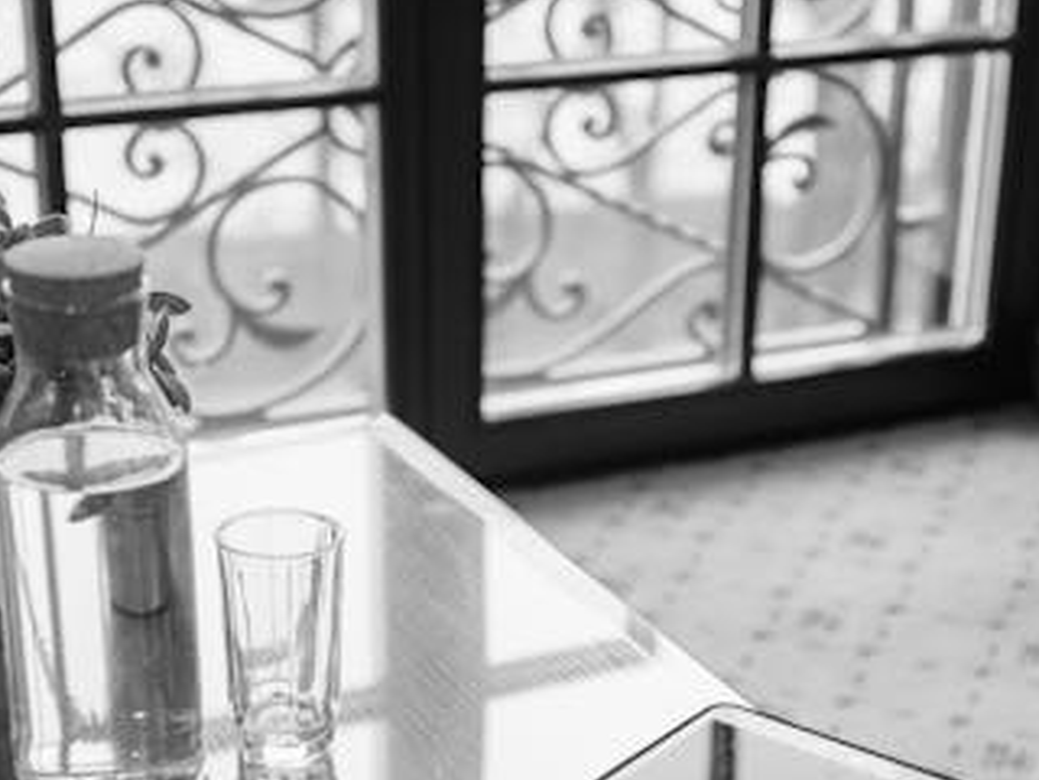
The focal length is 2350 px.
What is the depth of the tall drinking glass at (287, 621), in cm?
122.3
